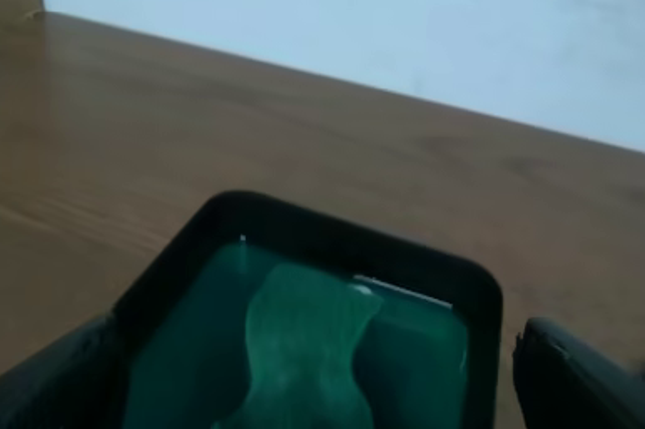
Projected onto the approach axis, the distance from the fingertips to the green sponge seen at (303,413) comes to 3.8 inches.
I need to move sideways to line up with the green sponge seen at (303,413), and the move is 0.3 inches left.
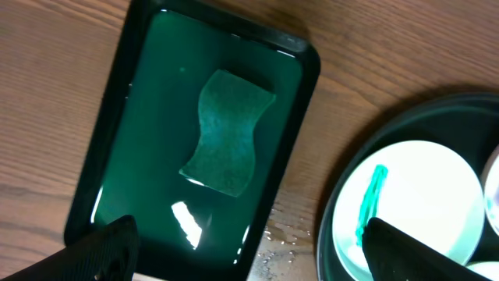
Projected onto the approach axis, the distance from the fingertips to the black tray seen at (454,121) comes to 8.4 inches.
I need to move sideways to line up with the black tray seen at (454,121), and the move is 9.7 inches right.
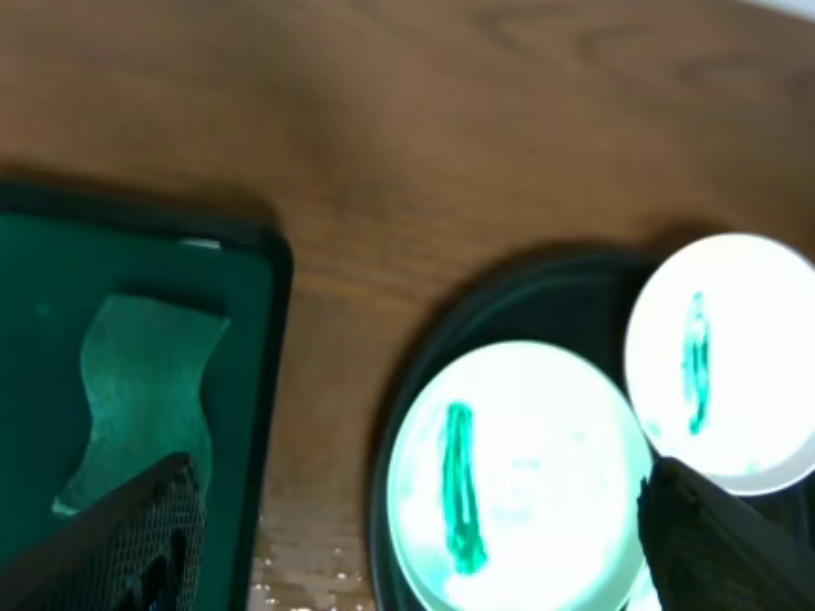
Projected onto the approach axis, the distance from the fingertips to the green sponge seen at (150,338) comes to 8.4 inches.
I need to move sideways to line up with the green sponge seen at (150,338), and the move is 5.9 inches left.
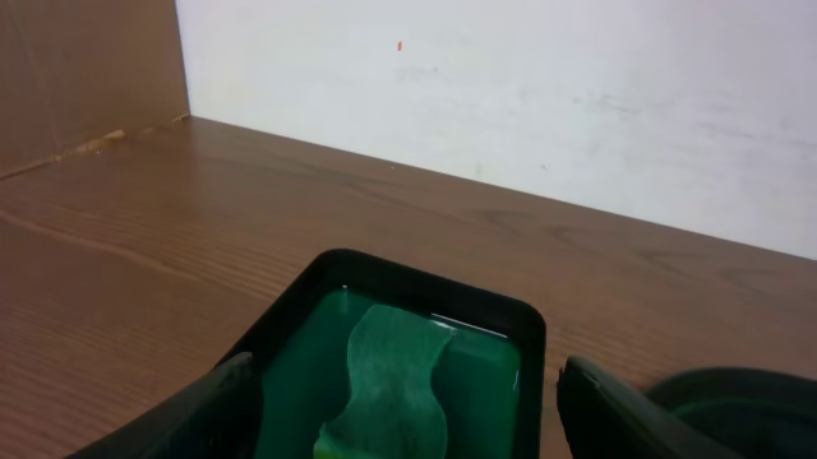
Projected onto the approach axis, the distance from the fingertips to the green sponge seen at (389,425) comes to 3.6 inches.
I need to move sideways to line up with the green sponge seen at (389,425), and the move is 0.5 inches left.
